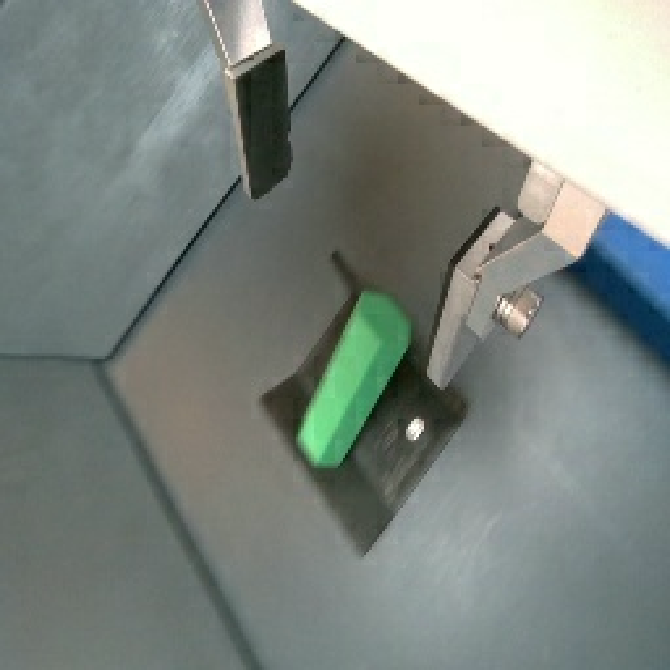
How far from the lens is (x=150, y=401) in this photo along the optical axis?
1.306 ft

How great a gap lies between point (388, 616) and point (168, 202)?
0.34m

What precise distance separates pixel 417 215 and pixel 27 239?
353mm

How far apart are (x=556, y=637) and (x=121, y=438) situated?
38.0cm

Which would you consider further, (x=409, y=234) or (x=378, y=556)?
(x=409, y=234)

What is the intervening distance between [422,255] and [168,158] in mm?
245

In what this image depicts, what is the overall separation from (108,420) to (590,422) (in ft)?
1.36

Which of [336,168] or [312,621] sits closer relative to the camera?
[312,621]

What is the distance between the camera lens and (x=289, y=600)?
1.085 ft

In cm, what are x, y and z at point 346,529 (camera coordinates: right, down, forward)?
(1.4, 10.5, 29.2)

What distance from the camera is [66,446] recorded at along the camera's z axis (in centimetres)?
36.9

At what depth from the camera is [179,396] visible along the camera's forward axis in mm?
390

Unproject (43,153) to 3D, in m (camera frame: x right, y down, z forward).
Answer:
(-0.251, -0.120, 0.357)

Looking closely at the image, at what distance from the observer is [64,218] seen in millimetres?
373

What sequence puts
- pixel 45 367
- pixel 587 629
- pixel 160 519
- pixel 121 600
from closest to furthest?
pixel 587 629
pixel 121 600
pixel 160 519
pixel 45 367

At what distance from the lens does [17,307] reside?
1.255 feet

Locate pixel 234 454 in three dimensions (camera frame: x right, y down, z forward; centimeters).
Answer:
(-8.3, 8.0, 36.5)

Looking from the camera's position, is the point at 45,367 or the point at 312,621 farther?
the point at 45,367

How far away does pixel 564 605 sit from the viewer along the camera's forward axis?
0.916ft

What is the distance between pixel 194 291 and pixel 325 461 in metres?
0.19

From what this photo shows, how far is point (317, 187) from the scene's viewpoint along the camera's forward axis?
1.264 ft

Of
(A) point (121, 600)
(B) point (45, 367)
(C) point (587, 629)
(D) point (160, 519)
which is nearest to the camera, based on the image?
(C) point (587, 629)

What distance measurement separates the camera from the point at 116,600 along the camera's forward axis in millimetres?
318
